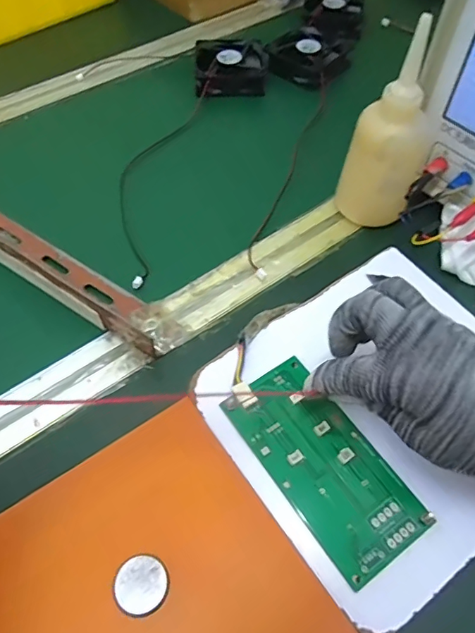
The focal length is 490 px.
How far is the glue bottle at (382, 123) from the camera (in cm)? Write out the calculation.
Endpoints: (432, 15), (362, 227)
Physical span ~ 18.1 cm
Span in the image = sqrt((432 - 362)**2 + (227 - 15)**2) = 223 px
Distance from the camera = focal length * physical span / span in the image = 490 * 18.1 / 223 = 39.8 cm
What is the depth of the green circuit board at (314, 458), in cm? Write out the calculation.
Endpoints: (250, 384), (399, 555)
Physical span ~ 14.3 cm
Span in the image = sqrt((399 - 250)**2 + (555 - 384)**2) = 227 px
Distance from the camera = focal length * physical span / span in the image = 490 * 14.3 / 227 = 30.9 cm
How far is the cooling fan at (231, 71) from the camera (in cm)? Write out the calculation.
Endpoints: (195, 68), (268, 68)
Physical span ~ 8.5 cm
Span in the image = 268 - 195 = 73 px
Distance from the camera = focal length * physical span / span in the image = 490 * 8.5 / 73 = 57.1 cm
